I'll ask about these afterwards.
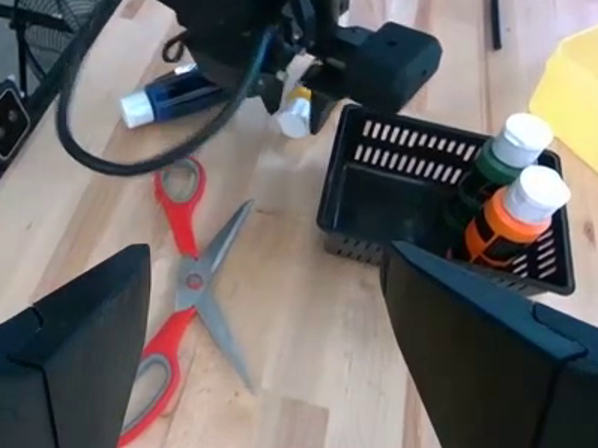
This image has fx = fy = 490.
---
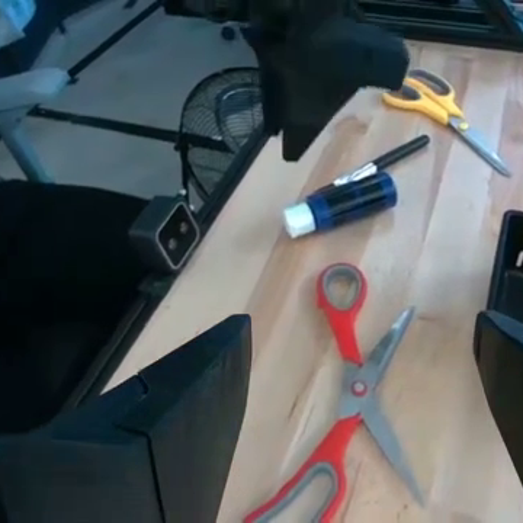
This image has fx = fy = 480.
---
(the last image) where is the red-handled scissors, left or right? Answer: right
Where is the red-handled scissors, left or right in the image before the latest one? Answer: left
